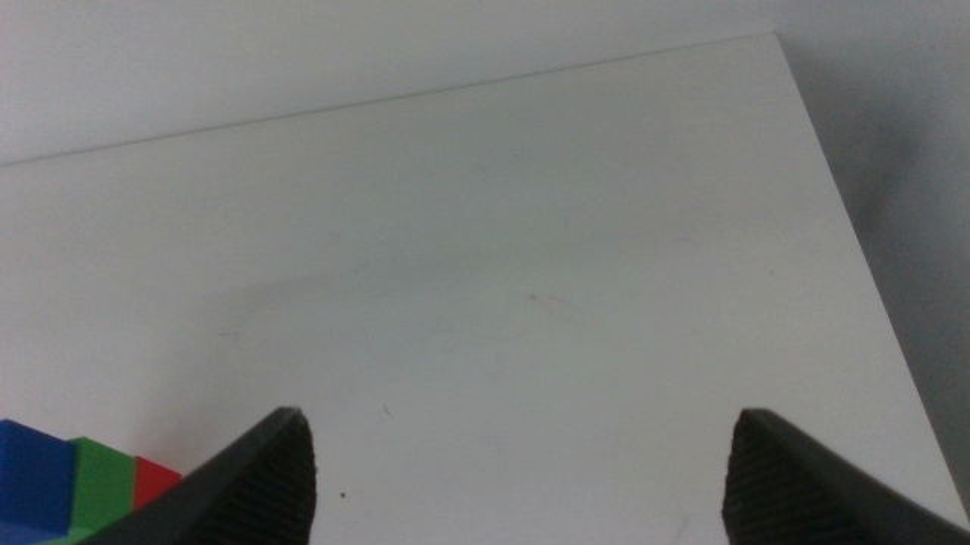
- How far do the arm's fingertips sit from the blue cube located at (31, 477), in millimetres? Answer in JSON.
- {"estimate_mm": 338}
